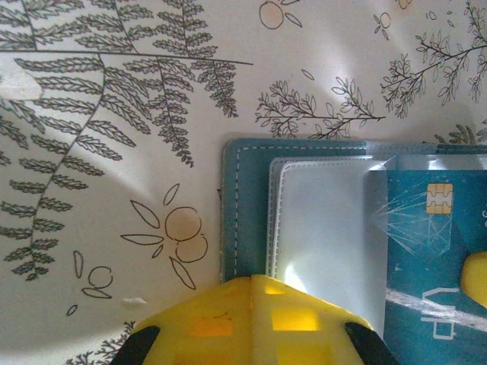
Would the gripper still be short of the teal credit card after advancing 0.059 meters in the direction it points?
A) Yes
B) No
B

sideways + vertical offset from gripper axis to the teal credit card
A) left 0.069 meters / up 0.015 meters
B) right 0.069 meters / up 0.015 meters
B

